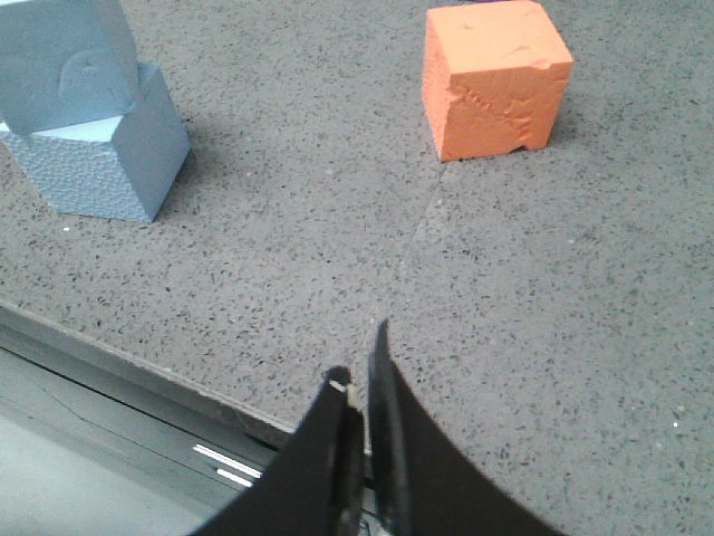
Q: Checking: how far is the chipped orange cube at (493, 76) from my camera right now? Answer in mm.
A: It's roughly 276 millimetres from the lens.
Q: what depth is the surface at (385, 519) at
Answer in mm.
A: 82 millimetres, roughly.
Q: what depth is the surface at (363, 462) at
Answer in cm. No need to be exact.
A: Approximately 10 centimetres.
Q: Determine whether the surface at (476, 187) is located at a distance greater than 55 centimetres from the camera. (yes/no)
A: No
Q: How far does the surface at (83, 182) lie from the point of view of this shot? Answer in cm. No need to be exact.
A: It's roughly 28 centimetres from the lens.
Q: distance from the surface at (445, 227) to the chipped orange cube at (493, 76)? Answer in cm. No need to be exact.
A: About 8 centimetres apart.
